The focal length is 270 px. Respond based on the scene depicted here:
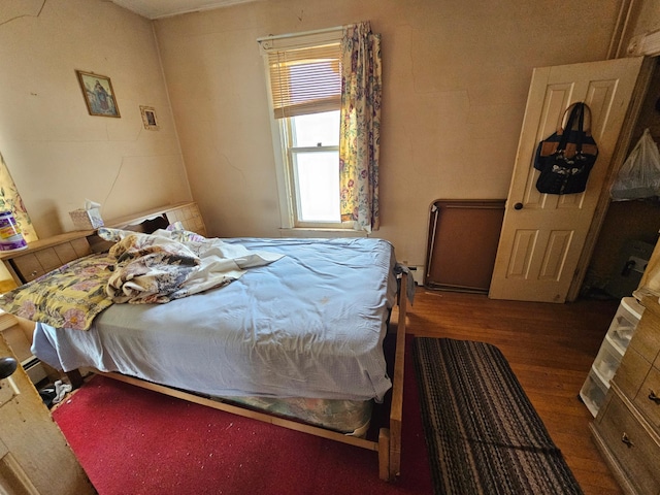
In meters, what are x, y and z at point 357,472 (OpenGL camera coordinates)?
(0.13, -1.05, -1.25)

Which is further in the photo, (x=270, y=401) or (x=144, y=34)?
(x=144, y=34)

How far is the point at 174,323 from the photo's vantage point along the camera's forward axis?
130 centimetres

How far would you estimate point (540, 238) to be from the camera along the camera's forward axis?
2283mm

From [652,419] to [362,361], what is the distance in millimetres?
1152

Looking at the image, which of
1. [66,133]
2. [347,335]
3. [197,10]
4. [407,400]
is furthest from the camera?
[197,10]

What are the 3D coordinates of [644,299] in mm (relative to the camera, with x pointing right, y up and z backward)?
(1307, -217, -1118)

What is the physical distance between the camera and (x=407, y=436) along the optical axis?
55.2 inches

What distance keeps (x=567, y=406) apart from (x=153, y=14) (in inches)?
170

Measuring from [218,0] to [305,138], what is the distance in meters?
1.30

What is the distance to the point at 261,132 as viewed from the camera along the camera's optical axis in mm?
2645

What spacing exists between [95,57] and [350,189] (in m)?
2.27

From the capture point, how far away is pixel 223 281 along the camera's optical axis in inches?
64.7

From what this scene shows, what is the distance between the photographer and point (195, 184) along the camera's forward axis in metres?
2.99

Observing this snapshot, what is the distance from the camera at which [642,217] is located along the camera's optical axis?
2180mm

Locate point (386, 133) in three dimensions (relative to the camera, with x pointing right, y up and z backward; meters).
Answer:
(0.51, 1.02, -2.42)

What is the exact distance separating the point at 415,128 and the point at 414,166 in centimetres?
32

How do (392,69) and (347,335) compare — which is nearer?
(347,335)

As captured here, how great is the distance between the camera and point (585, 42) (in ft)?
6.30

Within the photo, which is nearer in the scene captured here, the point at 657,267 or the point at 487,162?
the point at 657,267

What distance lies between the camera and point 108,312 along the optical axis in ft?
4.57

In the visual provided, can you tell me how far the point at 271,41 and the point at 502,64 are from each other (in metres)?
1.89

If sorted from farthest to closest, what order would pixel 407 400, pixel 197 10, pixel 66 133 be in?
pixel 197 10 > pixel 66 133 > pixel 407 400
